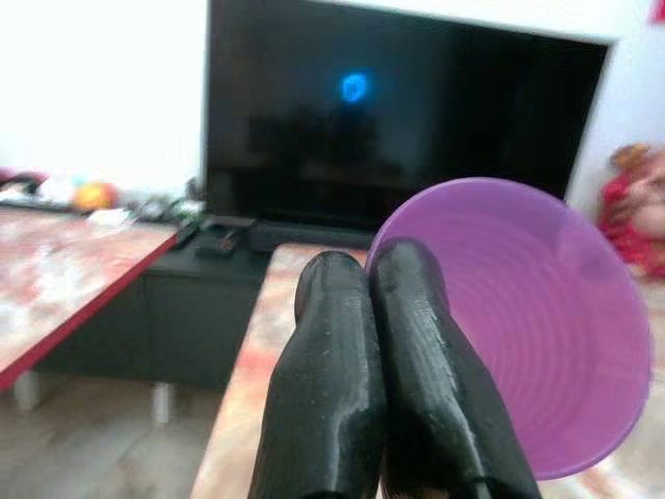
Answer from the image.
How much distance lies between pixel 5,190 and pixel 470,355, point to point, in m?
About 1.482 m apart.
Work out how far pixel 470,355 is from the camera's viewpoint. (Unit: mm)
64 mm, roughly.
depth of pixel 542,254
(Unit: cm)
Approximately 13.1 cm.
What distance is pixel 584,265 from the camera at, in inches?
It's about 4.8 in away.
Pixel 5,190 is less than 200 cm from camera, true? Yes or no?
Yes.
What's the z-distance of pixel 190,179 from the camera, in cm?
I'd say 125.5 cm.
